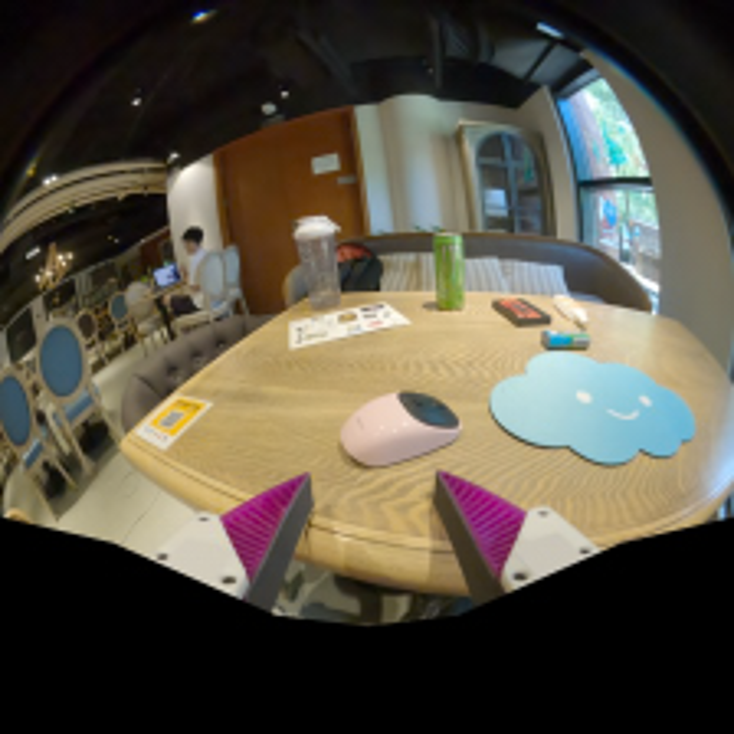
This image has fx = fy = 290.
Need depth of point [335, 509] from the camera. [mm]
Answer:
About 193 mm
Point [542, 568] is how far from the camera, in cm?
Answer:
About 5.6 cm
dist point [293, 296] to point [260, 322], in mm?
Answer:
About 488 mm
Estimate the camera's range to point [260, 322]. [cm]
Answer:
About 89.6 cm
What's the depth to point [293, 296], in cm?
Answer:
About 134.2 cm
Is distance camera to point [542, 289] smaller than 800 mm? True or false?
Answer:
False
